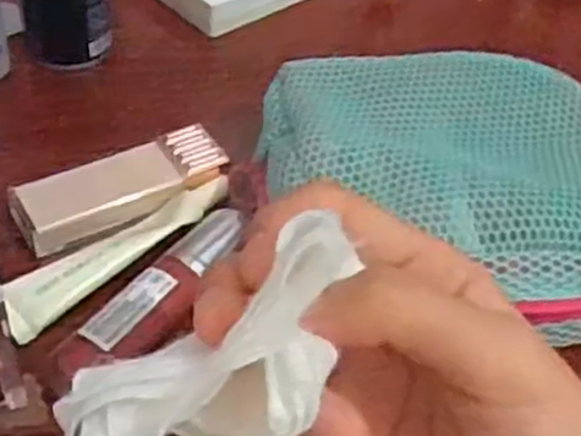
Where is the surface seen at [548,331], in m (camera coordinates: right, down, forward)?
(0.093, 0.041, 0.325)

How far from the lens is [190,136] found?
387 mm

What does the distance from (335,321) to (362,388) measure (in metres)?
0.042

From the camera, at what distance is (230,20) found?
1.561 feet

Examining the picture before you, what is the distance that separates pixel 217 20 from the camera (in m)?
0.472

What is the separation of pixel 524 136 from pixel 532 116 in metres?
0.012

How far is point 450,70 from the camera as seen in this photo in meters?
0.392

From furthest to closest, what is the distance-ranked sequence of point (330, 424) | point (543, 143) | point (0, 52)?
point (0, 52), point (543, 143), point (330, 424)

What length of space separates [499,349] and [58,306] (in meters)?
0.188

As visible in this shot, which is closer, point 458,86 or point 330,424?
point 330,424

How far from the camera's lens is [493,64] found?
398 millimetres

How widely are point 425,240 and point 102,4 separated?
0.265 meters

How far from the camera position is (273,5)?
0.491 m

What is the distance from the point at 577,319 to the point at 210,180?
0.508 feet

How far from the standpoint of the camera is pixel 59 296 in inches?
13.07

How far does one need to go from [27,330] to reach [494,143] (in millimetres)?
200

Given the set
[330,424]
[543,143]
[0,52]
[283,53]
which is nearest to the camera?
[330,424]

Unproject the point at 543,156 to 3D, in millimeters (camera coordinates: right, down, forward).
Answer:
(103, -25, 362)

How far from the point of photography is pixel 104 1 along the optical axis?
0.432 meters

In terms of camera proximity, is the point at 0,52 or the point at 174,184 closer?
the point at 174,184

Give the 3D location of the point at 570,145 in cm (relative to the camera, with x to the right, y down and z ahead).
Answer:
(11.4, -3.0, 36.6)

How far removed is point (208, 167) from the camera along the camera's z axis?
37.7 cm
